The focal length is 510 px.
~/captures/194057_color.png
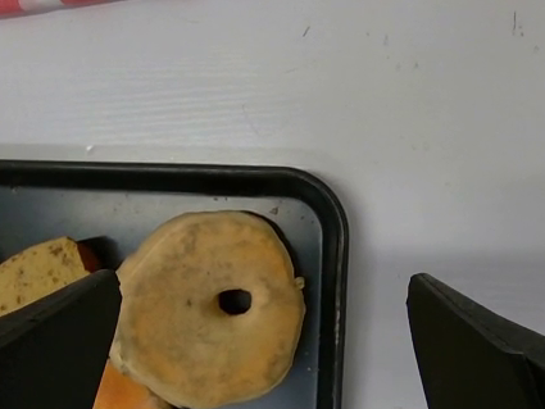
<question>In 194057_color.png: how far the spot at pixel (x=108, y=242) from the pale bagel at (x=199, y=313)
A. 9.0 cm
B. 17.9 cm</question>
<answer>A.</answer>
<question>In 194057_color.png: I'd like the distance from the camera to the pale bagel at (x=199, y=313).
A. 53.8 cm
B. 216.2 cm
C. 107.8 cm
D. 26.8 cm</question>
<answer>D.</answer>
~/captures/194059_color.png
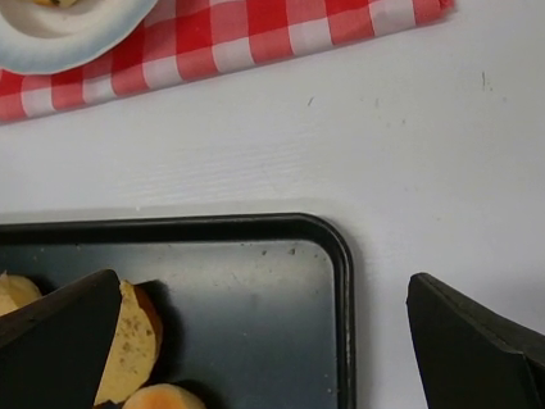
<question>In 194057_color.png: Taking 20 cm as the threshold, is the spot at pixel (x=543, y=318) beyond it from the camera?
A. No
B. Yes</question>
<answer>B.</answer>
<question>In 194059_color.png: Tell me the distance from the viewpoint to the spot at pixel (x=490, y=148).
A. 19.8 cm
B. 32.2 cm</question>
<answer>B.</answer>
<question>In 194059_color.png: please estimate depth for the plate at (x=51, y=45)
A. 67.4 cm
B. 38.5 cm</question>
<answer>B.</answer>
